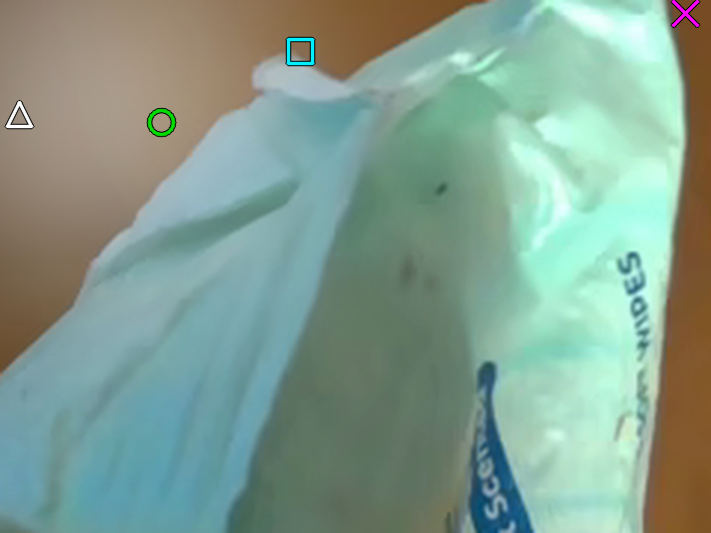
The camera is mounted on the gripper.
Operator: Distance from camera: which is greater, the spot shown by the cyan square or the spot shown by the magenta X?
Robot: the spot shown by the magenta X
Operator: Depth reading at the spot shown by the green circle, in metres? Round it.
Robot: 0.22 metres
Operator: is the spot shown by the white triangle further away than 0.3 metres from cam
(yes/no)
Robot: no
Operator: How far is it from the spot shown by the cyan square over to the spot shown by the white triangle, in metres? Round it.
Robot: 0.08 metres
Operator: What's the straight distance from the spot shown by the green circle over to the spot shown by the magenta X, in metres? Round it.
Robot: 0.21 metres
